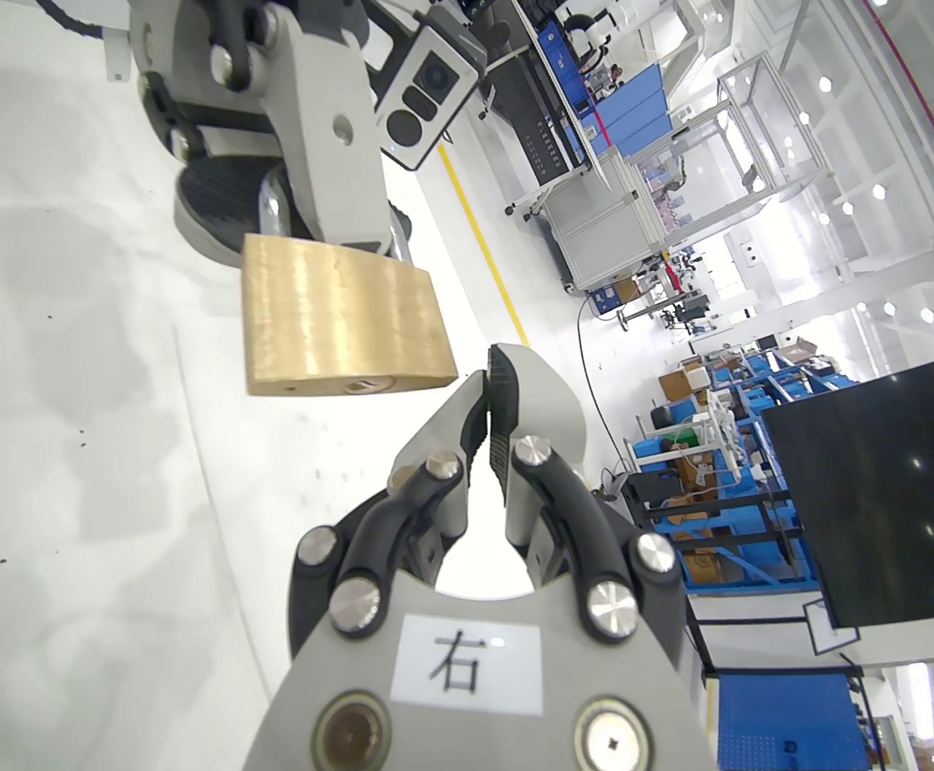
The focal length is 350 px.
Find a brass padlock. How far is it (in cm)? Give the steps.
Location: (341, 329)
Edges: (242, 315), (441, 315)
Apparent span = 441 - 242 = 199 px
Real span ~ 4.3 cm
Distance from the camera = focal length * real span / apparent span = 350 * 4.3 / 199 = 7.6 cm
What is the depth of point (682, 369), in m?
5.206
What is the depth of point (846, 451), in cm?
155.6
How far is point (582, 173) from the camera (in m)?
2.934
